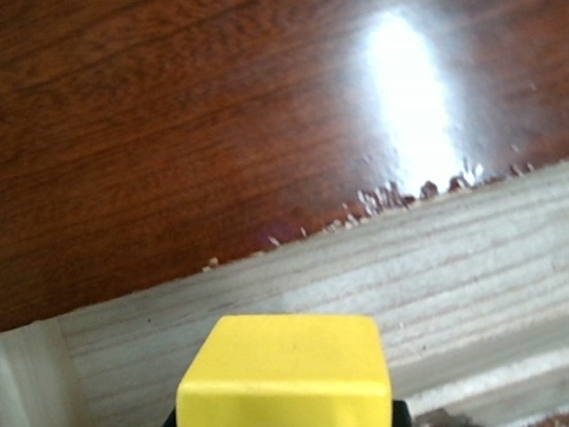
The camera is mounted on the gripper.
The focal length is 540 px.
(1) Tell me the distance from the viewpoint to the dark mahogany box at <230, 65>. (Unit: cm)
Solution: 18 cm
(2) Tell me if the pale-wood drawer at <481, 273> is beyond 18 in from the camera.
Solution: no
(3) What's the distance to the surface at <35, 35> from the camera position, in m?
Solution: 0.19 m
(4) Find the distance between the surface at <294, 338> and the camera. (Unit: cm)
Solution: 15 cm
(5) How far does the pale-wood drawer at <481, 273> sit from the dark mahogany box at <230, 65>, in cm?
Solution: 17 cm
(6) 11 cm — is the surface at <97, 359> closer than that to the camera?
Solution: no
